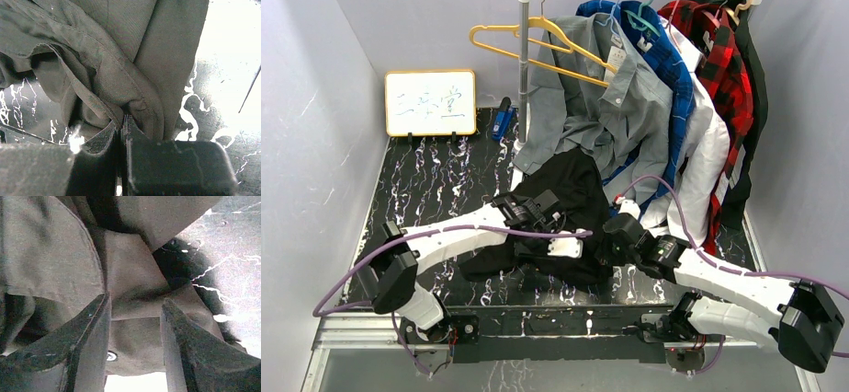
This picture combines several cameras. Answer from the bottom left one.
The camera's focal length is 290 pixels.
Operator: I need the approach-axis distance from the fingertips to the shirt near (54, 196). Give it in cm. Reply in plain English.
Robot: The along-axis distance from the fingertips to the shirt near (54, 196) works out to 2.2 cm.
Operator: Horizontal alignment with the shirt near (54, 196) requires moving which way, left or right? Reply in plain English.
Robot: For alignment with the shirt near (54, 196), the direction of travel is left.
